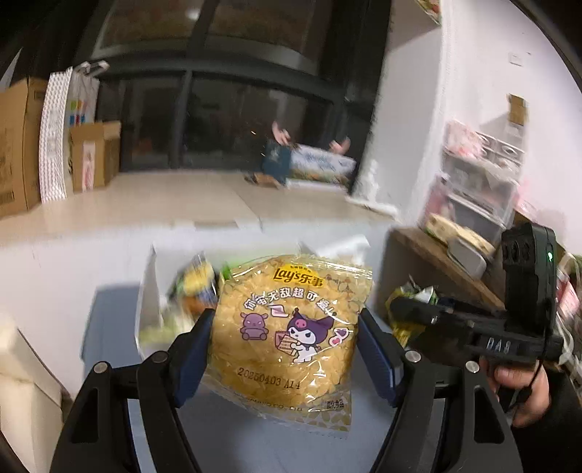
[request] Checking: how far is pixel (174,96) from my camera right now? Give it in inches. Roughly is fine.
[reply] about 25 inches
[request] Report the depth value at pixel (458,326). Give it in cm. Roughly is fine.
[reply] about 13 centimeters
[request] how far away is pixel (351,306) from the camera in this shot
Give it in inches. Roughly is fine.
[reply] about 5 inches
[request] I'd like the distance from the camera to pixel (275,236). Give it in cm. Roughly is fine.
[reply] about 51 centimeters
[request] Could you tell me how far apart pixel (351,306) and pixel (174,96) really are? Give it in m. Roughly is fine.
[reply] about 0.96 meters
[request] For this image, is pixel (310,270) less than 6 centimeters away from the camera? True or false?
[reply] false
